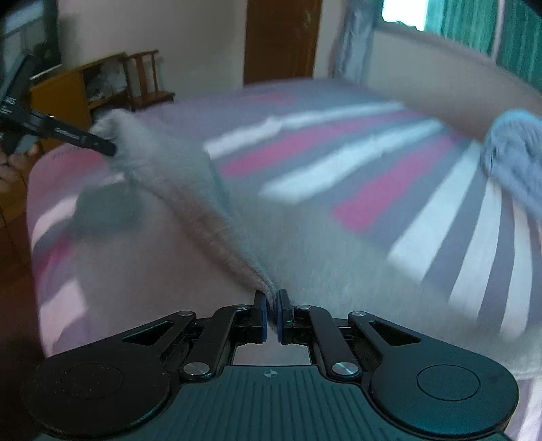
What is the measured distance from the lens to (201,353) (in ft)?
0.21

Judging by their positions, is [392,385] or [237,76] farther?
[237,76]

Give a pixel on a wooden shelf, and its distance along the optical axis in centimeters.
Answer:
(81,92), 103.5 centimeters

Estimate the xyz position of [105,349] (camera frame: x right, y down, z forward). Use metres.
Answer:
(-0.049, 0.033, 0.056)

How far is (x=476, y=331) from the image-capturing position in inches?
7.42

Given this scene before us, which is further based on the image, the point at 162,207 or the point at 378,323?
the point at 162,207

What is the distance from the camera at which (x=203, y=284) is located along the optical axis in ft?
0.62

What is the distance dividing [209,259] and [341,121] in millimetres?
517

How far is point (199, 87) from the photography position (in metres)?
1.88

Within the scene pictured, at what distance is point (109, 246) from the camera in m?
0.22

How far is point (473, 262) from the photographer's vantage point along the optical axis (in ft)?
0.85

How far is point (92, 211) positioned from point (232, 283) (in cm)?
19.6

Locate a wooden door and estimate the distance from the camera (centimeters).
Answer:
[281,41], 147.4 centimeters

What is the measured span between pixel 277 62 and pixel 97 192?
190.2 cm

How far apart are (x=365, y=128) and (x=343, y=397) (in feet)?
2.03

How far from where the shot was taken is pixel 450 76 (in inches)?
36.49

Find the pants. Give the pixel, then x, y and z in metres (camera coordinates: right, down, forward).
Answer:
(305,244), at (0.035, 0.007, 0.255)

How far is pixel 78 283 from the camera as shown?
0.19 meters

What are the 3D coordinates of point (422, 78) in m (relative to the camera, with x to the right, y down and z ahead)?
(0.886, -0.932, 1.047)

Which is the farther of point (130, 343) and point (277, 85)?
point (277, 85)
